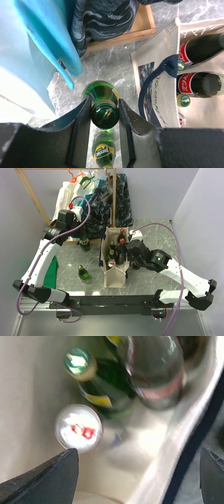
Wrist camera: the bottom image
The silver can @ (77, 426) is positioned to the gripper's left.
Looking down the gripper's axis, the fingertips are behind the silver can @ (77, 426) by 105 millimeters.
